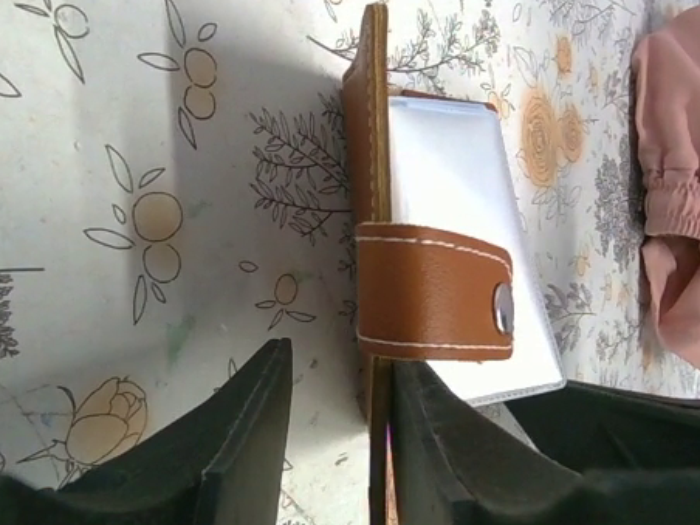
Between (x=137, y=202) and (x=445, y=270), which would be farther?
(x=137, y=202)

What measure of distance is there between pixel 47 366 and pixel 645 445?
0.655 feet

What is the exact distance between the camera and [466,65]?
0.833 ft

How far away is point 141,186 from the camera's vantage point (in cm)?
14.1

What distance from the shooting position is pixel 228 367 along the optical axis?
0.522 ft

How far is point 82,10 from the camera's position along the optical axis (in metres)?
0.131

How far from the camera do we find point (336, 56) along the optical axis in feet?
0.632

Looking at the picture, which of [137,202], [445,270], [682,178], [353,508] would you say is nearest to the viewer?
[445,270]

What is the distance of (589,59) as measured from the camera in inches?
14.21

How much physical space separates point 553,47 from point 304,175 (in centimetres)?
19.6

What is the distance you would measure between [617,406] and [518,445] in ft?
0.548

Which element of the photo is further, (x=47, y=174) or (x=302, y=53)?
(x=302, y=53)

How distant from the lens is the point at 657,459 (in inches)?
9.13

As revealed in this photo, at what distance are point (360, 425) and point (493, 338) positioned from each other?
85mm

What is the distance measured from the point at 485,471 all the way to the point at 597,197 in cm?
32.1

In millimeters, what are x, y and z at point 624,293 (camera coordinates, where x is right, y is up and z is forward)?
(169, -19, 408)

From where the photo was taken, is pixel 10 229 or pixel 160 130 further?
pixel 160 130

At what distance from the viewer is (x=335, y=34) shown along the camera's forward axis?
19.2cm

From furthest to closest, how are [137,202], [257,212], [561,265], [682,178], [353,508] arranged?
1. [682,178]
2. [561,265]
3. [353,508]
4. [257,212]
5. [137,202]

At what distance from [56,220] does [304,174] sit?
72mm

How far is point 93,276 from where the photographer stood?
0.132 m

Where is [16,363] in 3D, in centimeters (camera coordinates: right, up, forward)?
(-6.0, -1.8, 12.0)

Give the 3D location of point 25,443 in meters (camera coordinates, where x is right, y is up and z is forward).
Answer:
(-0.059, -0.033, 0.121)
